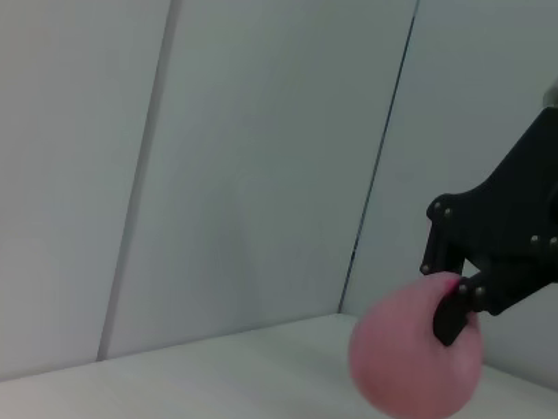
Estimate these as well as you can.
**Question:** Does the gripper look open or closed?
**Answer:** Closed on the pink object, it seems

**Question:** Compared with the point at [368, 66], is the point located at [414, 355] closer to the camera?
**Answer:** yes

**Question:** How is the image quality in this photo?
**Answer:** The photo is somewhat soft and grainy, with dim, even lighting.

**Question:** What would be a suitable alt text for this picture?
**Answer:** A black robotic gripper against a rounded pink object above a white surface, with pale panelled walls behind.

